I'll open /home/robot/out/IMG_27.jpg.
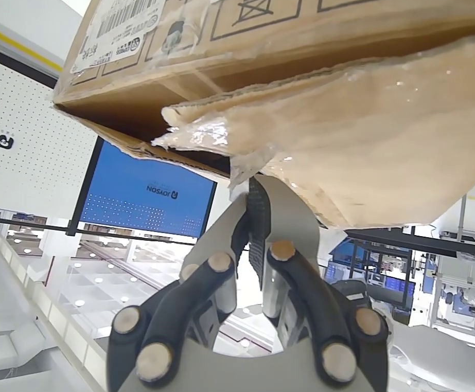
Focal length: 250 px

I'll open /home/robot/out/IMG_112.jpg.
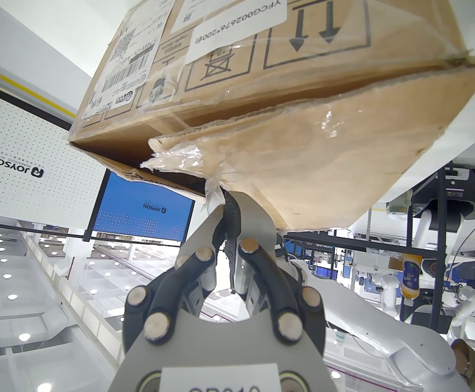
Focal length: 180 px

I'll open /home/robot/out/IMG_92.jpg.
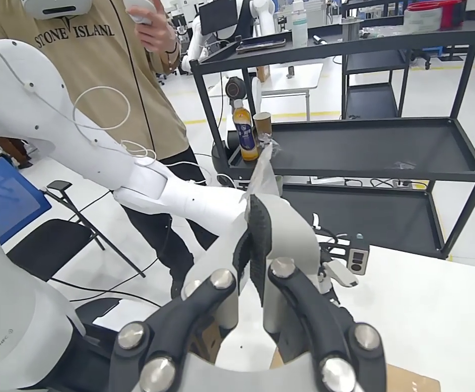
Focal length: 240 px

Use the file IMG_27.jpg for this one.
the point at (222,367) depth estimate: 58 mm
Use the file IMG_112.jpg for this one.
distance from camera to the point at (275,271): 74 mm
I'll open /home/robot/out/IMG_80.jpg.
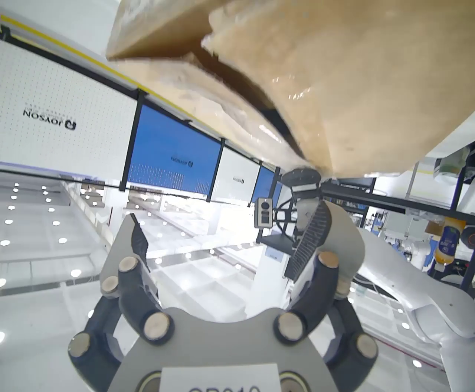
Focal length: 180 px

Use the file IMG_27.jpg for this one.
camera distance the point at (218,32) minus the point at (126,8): -46 mm
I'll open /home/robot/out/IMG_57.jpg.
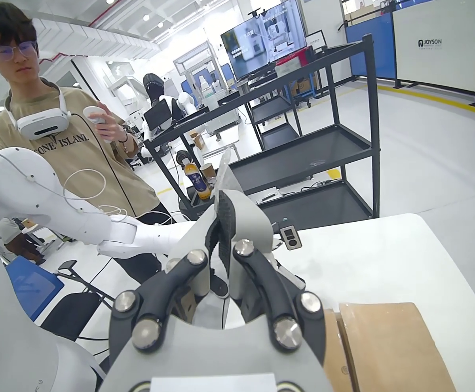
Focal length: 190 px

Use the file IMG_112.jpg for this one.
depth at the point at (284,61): 59 mm
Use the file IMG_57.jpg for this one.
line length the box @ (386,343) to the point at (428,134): 1967 mm
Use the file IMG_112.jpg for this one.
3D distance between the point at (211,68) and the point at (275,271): 91 mm
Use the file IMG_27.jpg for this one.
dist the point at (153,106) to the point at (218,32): 56 mm
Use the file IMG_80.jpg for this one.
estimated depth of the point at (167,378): 46 mm
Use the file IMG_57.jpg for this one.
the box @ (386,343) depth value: 257 mm
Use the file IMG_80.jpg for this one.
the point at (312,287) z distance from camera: 70 mm
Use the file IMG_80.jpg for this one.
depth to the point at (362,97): 93 mm
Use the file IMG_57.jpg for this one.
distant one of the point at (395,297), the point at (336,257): The point at (336,257)
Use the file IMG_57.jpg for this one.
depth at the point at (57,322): 980 mm
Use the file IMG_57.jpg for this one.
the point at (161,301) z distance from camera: 64 mm
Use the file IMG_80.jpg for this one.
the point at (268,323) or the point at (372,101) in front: The point at (268,323)
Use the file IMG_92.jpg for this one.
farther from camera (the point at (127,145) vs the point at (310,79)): The point at (310,79)
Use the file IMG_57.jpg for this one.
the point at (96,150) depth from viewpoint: 702 mm
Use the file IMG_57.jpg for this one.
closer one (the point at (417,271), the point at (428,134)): The point at (417,271)
